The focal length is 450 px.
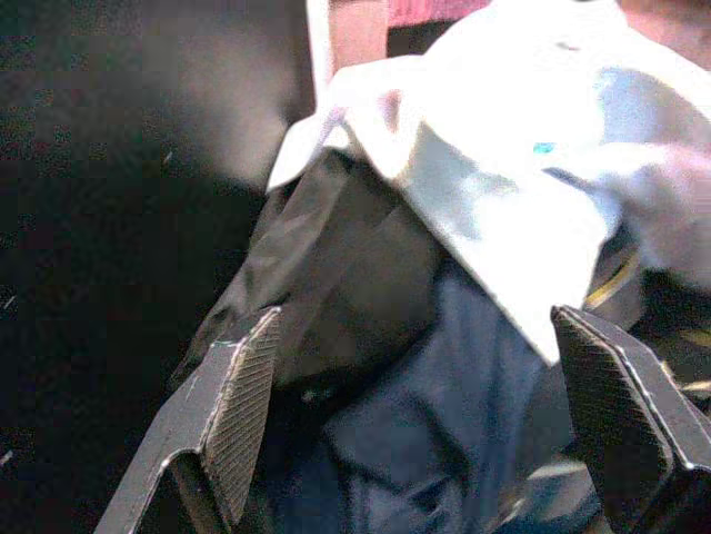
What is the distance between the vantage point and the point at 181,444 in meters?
0.069

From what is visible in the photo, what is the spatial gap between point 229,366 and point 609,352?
71 mm

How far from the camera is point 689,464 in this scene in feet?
0.217

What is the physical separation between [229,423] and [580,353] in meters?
0.073

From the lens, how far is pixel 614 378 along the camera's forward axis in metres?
0.082

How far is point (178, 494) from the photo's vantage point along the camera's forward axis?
68mm

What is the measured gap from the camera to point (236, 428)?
0.265 ft

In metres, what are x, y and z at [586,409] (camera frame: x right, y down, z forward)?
(0.047, 0.029, 0.093)

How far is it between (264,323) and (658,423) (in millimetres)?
76

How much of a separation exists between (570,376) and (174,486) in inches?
3.28

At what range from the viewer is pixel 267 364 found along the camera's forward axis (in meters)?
0.102

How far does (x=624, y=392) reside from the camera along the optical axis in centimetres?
7.9

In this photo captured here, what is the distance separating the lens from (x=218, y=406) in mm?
75

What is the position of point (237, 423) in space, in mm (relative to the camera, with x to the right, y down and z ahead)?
(-22, 28, 81)

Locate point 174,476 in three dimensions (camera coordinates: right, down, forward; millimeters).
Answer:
(-27, 31, 67)

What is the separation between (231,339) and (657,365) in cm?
7.9

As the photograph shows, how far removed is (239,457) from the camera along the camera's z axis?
0.083 meters
